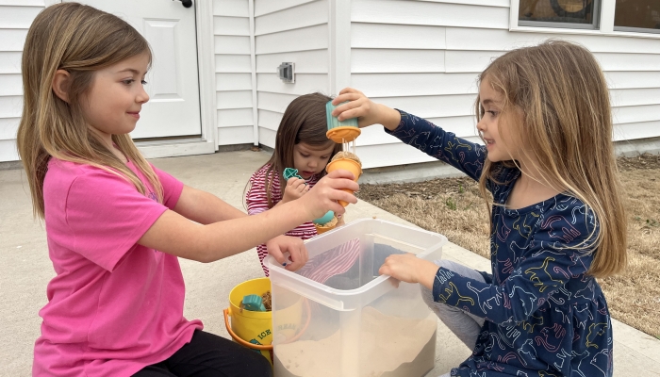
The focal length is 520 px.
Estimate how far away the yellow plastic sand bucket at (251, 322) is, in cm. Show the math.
Opposite edges: (267, 277), (271, 363)
Physical size ≈ 28.3 cm
Apparent size = √((271 − 267)² + (363 − 277)²) = 86 px
Depth = focal length × physical size / apparent size = 520 × 28.3 / 86 = 171.1 cm
